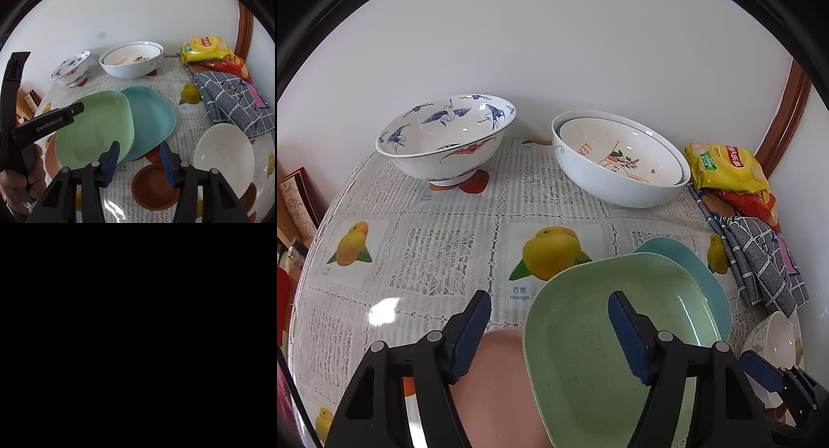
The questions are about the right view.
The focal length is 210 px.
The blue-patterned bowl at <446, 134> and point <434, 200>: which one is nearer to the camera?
point <434, 200>
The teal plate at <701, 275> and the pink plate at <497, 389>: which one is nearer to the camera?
pink plate
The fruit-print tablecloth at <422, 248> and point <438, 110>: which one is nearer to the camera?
fruit-print tablecloth at <422, 248>
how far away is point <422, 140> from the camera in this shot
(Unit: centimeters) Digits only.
25
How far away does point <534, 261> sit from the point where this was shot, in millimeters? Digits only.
195
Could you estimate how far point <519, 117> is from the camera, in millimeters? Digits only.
315
